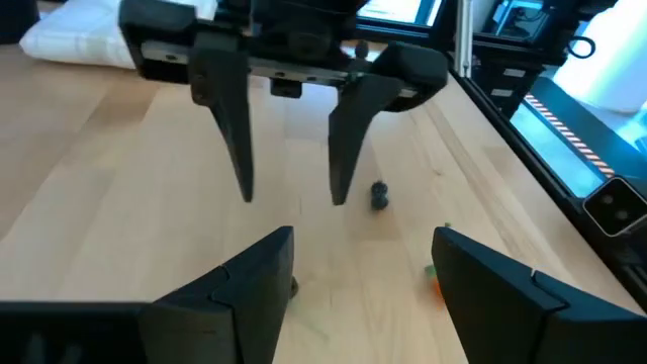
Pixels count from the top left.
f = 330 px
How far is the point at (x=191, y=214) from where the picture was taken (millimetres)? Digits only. 256
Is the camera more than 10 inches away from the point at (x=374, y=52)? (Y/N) Y.
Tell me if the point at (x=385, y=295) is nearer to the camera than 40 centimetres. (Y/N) Y.
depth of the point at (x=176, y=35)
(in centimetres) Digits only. 16.4
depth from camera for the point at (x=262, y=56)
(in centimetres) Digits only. 18.6
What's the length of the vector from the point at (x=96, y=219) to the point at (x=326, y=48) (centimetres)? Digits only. 20.4
